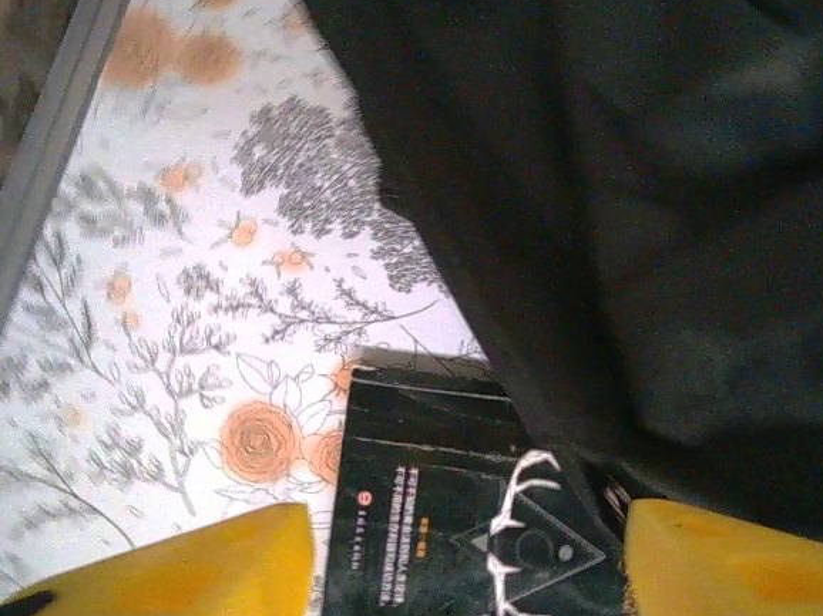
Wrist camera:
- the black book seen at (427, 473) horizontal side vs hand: Left
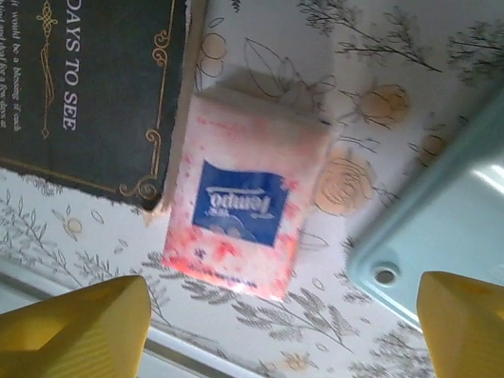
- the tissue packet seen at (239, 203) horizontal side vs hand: Left
